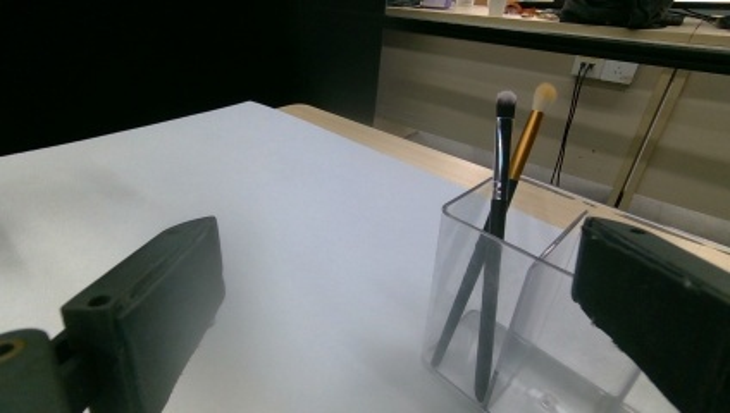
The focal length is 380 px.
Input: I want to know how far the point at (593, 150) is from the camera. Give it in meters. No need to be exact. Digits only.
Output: 1.29
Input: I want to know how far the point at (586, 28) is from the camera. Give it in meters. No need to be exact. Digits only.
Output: 1.10
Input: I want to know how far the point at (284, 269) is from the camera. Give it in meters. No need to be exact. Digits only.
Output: 0.27
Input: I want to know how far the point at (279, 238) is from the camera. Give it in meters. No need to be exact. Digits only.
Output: 0.31
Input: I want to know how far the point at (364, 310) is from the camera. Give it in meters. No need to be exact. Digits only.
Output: 0.24
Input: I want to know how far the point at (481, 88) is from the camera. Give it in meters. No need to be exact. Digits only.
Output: 1.45
